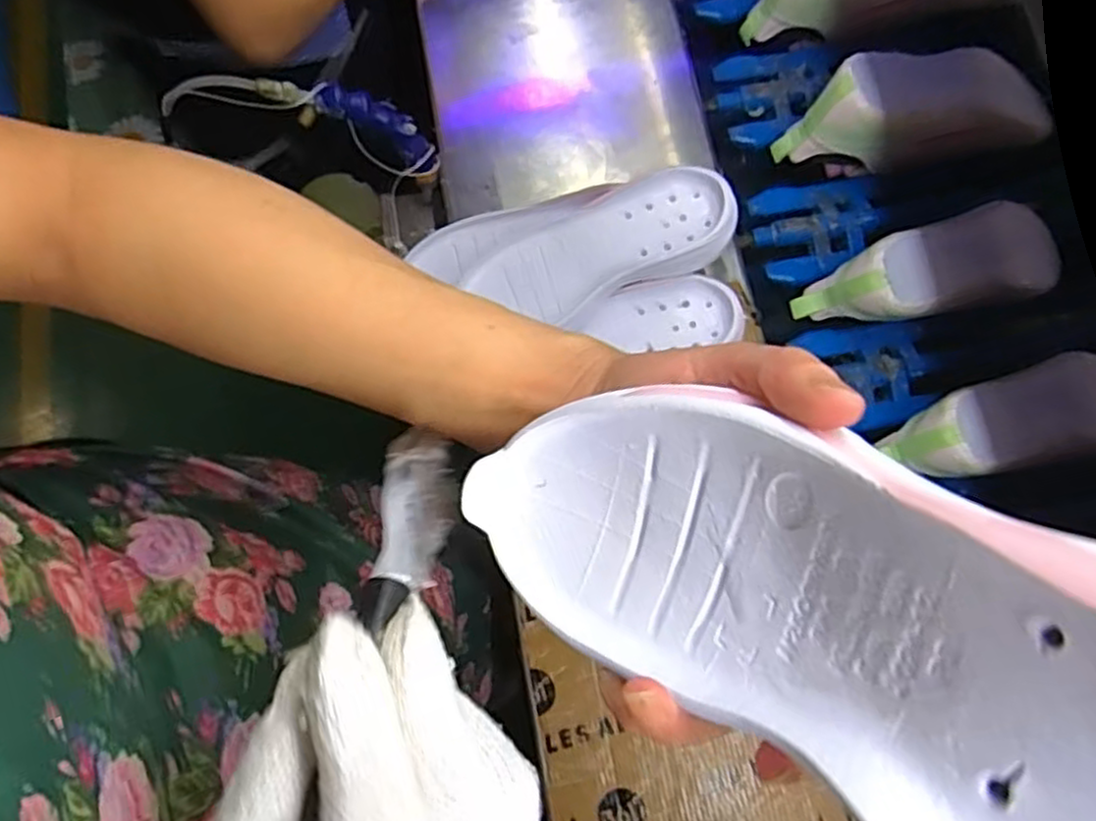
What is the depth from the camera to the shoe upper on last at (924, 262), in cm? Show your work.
Opposite edges: (789, 304), (1059, 253)
True size across the view ~ 21.7 cm
Size in pixels = sqrt((1059 - 789)**2 + (304 - 253)**2) = 275 px
Focal length ~ 740 px
Distance from the camera = focal length * true size / size in pixels = 740 * 21.7 / 275 = 58.4 cm
